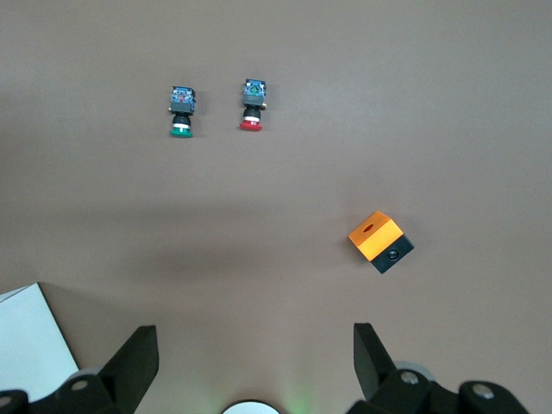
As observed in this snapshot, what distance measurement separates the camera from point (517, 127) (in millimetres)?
585

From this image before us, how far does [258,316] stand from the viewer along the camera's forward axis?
0.65 m

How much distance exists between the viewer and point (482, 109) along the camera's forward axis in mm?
578

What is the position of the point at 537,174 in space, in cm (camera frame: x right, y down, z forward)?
(47.2, -6.1, 60.0)

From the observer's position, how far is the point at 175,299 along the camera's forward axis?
2.093ft

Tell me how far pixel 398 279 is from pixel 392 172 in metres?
0.20

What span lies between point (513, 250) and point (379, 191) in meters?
0.29

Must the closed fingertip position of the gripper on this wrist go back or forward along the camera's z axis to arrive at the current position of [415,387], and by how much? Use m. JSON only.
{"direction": "back", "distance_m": 0.064}

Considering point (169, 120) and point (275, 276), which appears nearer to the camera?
point (169, 120)

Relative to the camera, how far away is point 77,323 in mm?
644

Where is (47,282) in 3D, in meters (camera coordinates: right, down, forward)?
(-0.439, 0.141, 0.628)

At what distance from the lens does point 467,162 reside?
0.59 meters

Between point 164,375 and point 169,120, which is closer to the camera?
point 169,120

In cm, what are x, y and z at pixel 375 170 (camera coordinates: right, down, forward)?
(17.4, -6.8, 59.6)

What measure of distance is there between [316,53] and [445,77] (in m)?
0.23

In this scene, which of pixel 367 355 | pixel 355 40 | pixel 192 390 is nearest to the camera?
pixel 367 355

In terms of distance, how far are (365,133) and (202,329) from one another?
1.579 ft

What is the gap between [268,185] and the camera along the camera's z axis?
599mm

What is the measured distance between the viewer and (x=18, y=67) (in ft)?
1.83

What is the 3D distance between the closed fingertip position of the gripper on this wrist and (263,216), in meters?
0.45

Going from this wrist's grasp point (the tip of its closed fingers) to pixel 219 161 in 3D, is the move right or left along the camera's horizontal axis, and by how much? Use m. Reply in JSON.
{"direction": "left", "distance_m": 0.093}

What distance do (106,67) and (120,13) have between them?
0.09 metres

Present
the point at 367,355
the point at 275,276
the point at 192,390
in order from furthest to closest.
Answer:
1. the point at 192,390
2. the point at 275,276
3. the point at 367,355

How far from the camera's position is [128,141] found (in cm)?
58.2

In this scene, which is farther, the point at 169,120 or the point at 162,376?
the point at 162,376

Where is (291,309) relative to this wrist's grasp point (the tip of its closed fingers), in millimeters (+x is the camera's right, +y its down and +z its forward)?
(38, 135, 481)

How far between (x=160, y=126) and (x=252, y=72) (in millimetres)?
183
